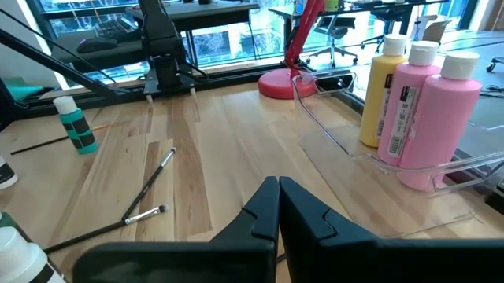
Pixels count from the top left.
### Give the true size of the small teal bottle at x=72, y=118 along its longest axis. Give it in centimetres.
about 10.1 centimetres

